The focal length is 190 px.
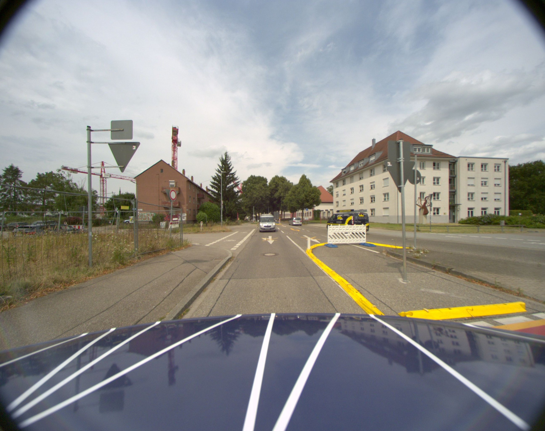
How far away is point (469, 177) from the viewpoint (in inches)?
1376

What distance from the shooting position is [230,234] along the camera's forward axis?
63.0ft

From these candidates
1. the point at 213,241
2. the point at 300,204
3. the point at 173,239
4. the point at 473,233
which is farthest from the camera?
the point at 300,204

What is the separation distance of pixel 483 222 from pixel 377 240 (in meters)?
28.1

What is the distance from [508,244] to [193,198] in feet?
150

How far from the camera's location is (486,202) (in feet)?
116

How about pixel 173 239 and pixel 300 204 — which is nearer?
pixel 173 239

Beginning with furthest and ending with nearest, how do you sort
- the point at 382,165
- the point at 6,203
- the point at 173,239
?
the point at 6,203 → the point at 382,165 → the point at 173,239

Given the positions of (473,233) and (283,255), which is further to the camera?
(473,233)

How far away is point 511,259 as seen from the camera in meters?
7.22

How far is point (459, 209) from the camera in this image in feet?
114

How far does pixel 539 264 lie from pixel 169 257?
516 inches

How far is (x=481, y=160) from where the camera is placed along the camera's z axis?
3522 centimetres

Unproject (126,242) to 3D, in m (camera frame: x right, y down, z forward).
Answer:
(-4.88, 0.83, 6.33)

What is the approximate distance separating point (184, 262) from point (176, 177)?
3698 centimetres

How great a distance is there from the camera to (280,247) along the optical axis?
34.6 ft

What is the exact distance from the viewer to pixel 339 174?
180ft

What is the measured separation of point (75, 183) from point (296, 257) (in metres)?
64.5

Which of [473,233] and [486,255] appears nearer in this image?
[486,255]

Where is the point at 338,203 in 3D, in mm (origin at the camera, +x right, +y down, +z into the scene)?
(18186, -3966, 53571)

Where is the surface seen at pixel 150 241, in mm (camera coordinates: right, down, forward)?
(-4617, 899, 7186)

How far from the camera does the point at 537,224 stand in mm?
23260

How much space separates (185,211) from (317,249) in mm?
35369
